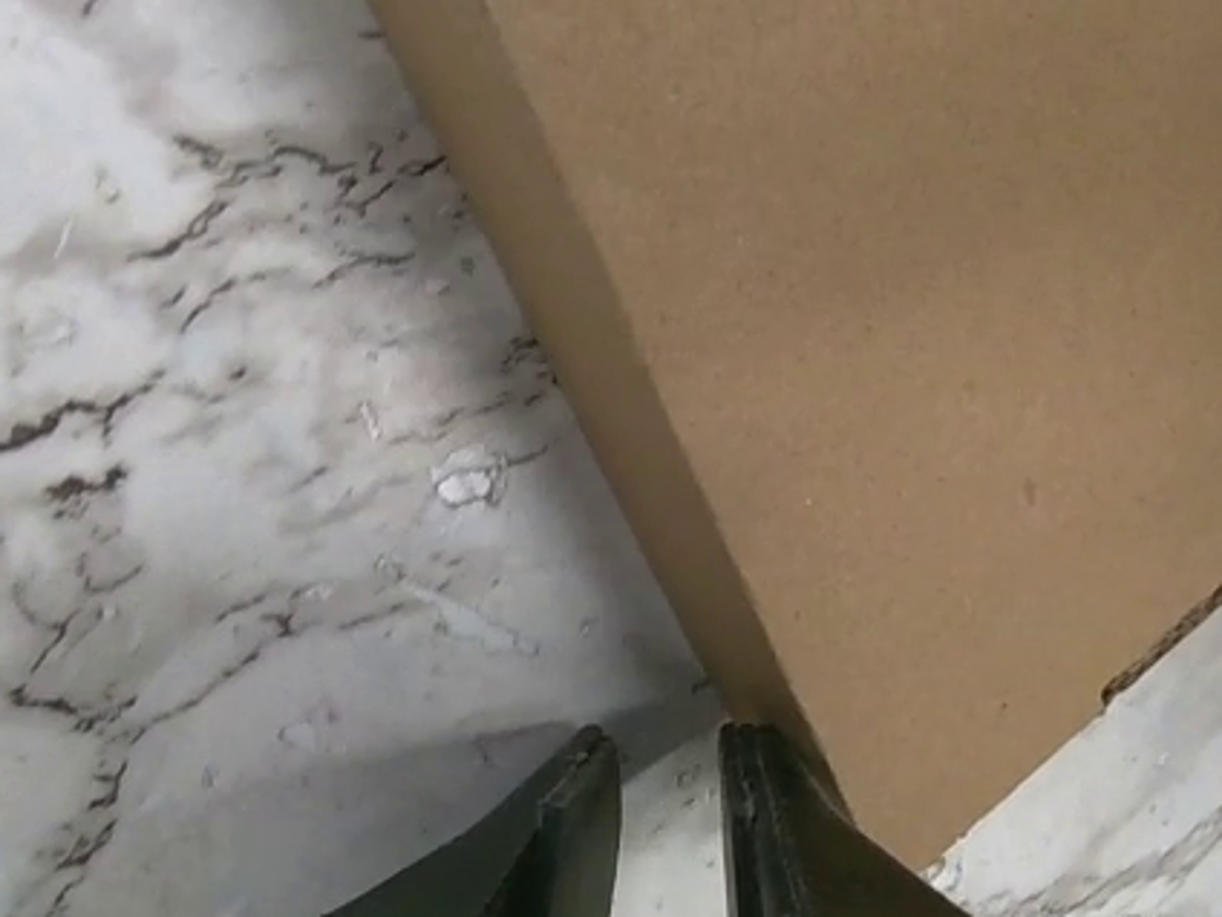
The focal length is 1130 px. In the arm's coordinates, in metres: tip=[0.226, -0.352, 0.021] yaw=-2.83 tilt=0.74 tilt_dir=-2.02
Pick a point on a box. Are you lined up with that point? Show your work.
Box: pixel (987, 258)
Going straight down, the gripper lands at: (645, 727)
Error right in the image ≈ 0.023 m
Error up in the image ≈ 0.063 m
Image right, in the arm's axes = (cos(yaw), sin(yaw)) = (cos(-2.83), sin(-2.83)) = (-0.952, -0.307)
Image up, in the arm's axes = (-sin(yaw), cos(yaw)) = (0.307, -0.952)
Move = error right × image right + error up × image up = 0.023 × (-0.952, -0.307) + 0.063 × (0.307, -0.952) = (-0.003, -0.067) m
New position = tip + move = (0.226, -0.352) + (-0.003, -0.067) = (0.223, -0.419) m
Length of the move = √((-0.003)² + (-0.067)²) = 0.067 m
Lined up (within 0.02 m)? 0.067 ≥ 0.02, so no
